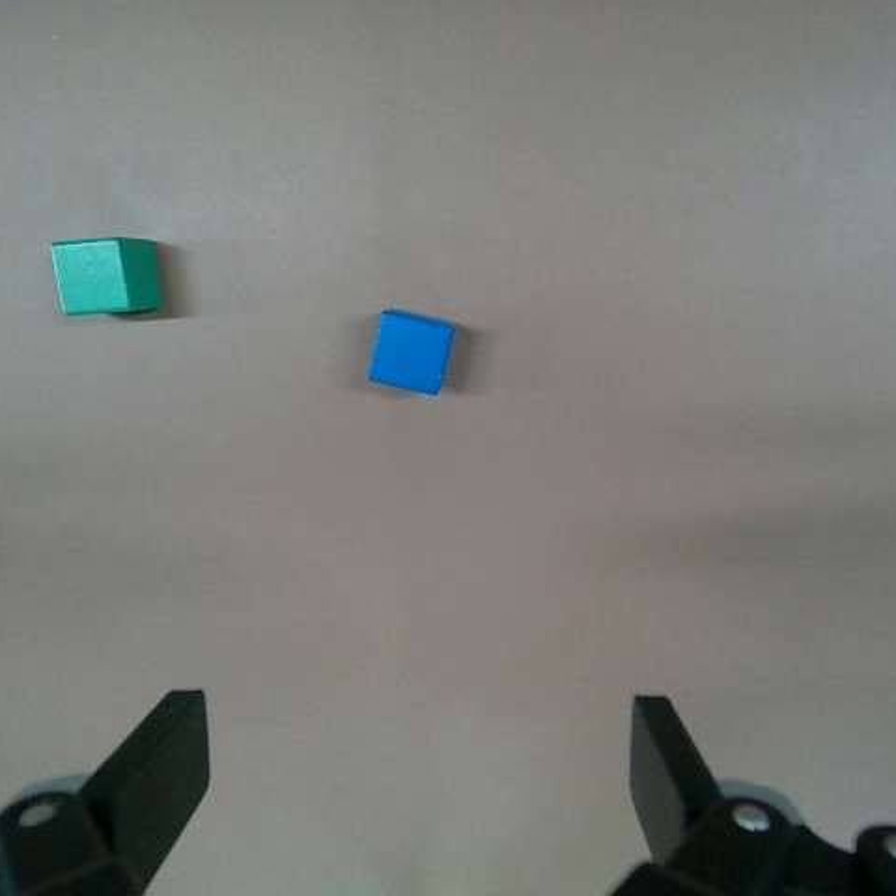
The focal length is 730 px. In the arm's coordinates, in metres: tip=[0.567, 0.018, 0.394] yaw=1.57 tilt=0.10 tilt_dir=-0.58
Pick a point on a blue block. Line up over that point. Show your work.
Blue block: pixel (409, 359)
Where the gripper would land: (485, 423)
Error right in the picture ≈ -0.049 m
Error up in the picture ≈ 0.054 m
Picture right, in the arm's axes = (cos(yaw), sin(yaw)) = (cos(1.57), sin(1.57)) = (0.001, 1.000)
Picture up, in the arm's axes = (-sin(yaw), cos(yaw)) = (-1.000, 0.001)
Move = error right × picture right + error up × picture up = -0.049 × (0.001, 1.000) + 0.054 × (-1.000, 0.001) = (-0.054, -0.049) m
New position = tip + move = (0.567, 0.018) + (-0.054, -0.049) = (0.513, -0.031) m
Length of the move = √((-0.054)² + (-0.049)²) = 0.073 m
Lined up already (within 0.02 m)? 0.073 ≥ 0.02, so no
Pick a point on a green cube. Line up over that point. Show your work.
Green cube: pixel (107, 275)
Where the gripper would land: (485, 423)
Error right in the picture ≈ -0.258 m
Error up in the picture ≈ 0.114 m
Picture right, in the arm's axes = (cos(yaw), sin(yaw)) = (cos(1.57), sin(1.57)) = (0.001, 1.000)
Picture up, in the arm's axes = (-sin(yaw), cos(yaw)) = (-1.000, 0.001)
Move = error right × picture right + error up × picture up = -0.258 × (0.001, 1.000) + 0.114 × (-1.000, 0.001) = (-0.114, -0.258) m
New position = tip + move = (0.567, 0.018) + (-0.114, -0.258) = (0.453, -0.240) m
Length of the move = √((-0.114)² + (-0.258)²) = 0.282 m
Lined up already (within 0.02 m)? 0.282 ≥ 0.02, so no
